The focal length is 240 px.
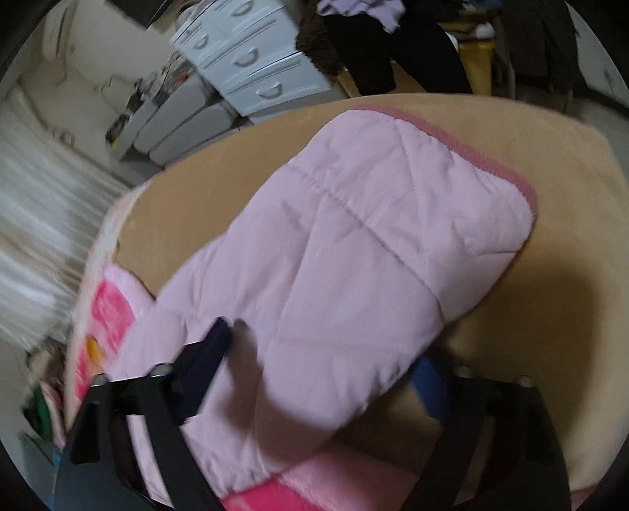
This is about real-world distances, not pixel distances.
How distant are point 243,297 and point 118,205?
1136 mm

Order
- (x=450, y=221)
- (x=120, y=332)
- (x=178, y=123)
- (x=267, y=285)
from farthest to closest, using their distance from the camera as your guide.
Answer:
(x=178, y=123) > (x=120, y=332) > (x=267, y=285) > (x=450, y=221)

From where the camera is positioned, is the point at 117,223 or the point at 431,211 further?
the point at 117,223

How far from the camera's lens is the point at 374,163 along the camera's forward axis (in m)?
0.113

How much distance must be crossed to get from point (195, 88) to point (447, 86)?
1.105 m

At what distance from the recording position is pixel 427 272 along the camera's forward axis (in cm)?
8.0

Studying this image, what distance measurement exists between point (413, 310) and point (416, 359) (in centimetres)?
1.9

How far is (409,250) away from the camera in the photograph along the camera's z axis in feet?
0.283

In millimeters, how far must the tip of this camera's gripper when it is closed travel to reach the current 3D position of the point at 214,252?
76

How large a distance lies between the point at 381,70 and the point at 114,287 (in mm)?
756

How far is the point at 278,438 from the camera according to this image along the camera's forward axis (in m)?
0.074

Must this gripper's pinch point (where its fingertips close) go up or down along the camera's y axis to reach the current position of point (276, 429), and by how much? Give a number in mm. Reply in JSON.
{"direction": "down", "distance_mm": 30}

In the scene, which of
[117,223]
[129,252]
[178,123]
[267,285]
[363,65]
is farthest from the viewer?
[178,123]

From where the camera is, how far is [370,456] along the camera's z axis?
0.237ft

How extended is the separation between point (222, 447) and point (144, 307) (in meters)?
0.196

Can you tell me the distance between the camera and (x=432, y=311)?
7.6 centimetres

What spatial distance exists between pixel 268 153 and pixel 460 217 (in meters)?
0.184

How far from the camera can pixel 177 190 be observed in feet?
1.054

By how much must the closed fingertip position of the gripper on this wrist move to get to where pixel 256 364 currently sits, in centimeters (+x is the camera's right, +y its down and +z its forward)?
(-2.6, 1.0, -3.4)

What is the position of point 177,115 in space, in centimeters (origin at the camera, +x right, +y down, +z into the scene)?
(-78.9, -83.2, 106.5)

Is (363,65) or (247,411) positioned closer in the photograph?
(247,411)

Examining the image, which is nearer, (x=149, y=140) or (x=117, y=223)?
(x=117, y=223)

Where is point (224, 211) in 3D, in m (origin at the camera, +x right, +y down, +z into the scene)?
(-0.081, -0.043, 0.207)

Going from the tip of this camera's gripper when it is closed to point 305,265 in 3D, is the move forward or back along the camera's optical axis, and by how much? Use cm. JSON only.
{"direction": "back", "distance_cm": 2.6}

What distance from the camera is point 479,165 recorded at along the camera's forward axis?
88 millimetres

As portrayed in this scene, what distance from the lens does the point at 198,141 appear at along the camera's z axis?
49.41 inches

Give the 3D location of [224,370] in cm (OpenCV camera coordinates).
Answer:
(-4.1, 5.2, 9.9)
